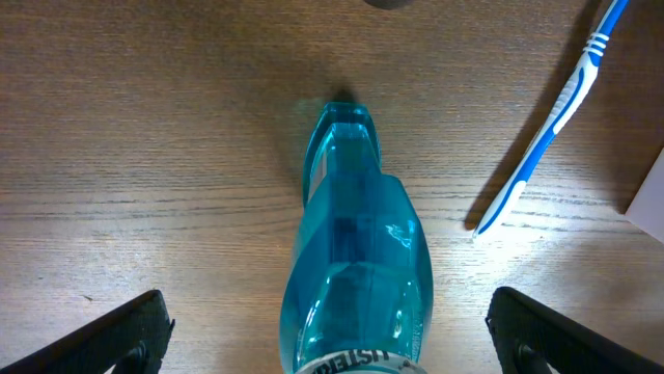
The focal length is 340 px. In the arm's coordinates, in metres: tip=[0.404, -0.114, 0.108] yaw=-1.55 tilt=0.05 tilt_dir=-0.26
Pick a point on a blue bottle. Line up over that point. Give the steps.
Blue bottle: at (358, 297)
Going straight down, the gripper lands at: (329, 166)
Gap right in the image ≈ 0.006 m
Gap up in the image ≈ 0.015 m (measured in the arm's xy plane; from this camera angle, the point appears below the landing spot)
Image right, in the arm's axes = (cos(yaw), sin(yaw)) = (cos(-1.55), sin(-1.55)) = (0.021, -1.000)
Image up, in the arm's axes = (-sin(yaw), cos(yaw)) = (1.000, 0.021)
Move = gap right · image right + gap up · image up = 0.006 · (0.021, -1.000) + 0.015 · (1.000, 0.021) = (0.015, -0.006) m
Goal = tip + move = (0.404, -0.114) + (0.015, -0.006) = (0.419, -0.120) m
Length of the move = √(0.015² + (-0.006)²) = 0.016 m
Lined up before moving (within 0.02 m)? 0.016 < 0.02, so yes
